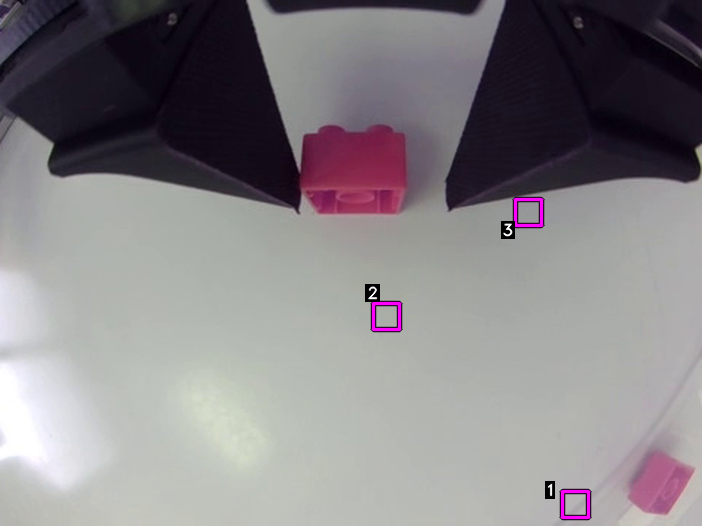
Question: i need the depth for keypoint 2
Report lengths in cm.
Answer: Roughly 12.2 cm.

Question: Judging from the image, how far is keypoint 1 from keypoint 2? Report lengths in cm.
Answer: Roughly 14.3 cm.

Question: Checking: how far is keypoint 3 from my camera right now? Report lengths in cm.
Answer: Roughly 12.2 cm.

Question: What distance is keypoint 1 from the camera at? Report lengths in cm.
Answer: Roughly 10.5 cm.

